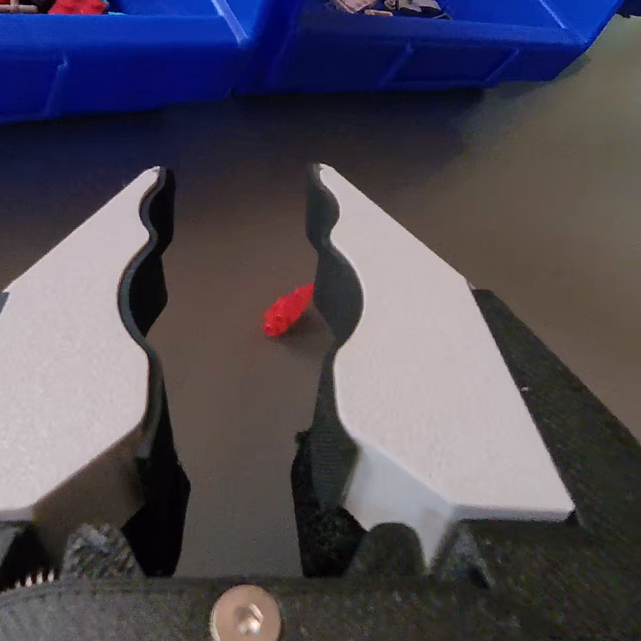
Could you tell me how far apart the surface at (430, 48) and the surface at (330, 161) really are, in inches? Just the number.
2.5

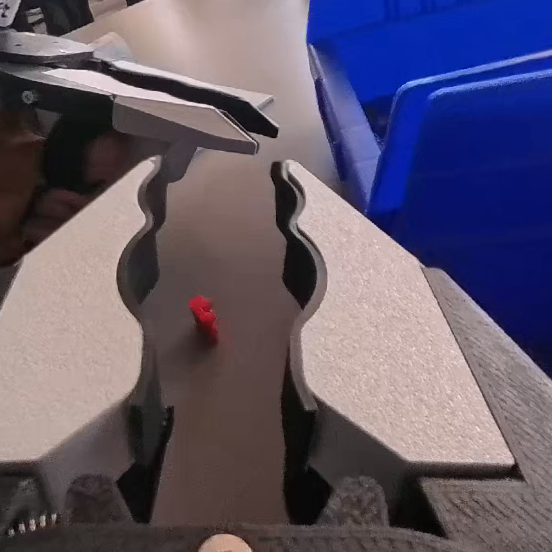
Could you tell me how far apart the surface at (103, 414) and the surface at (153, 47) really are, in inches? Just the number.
22.6

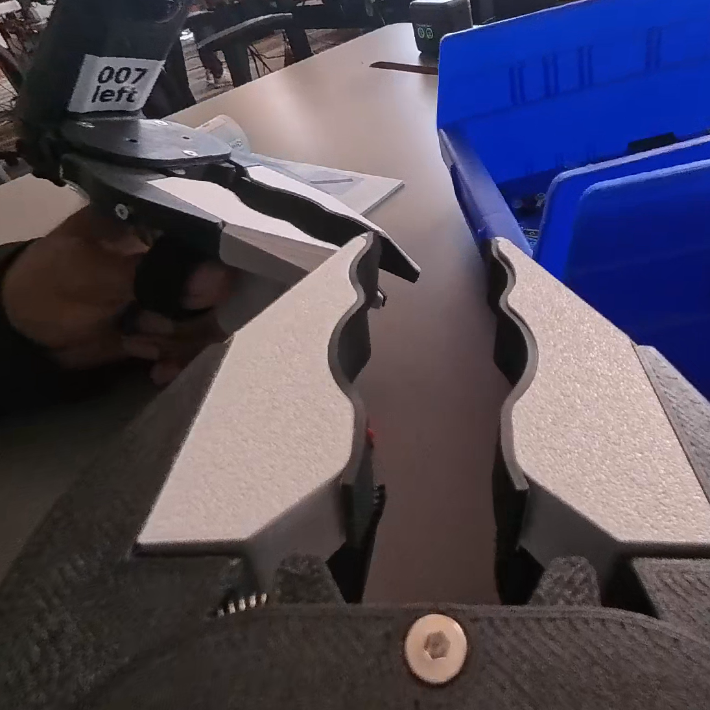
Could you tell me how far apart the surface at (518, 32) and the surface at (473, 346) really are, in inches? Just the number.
8.0

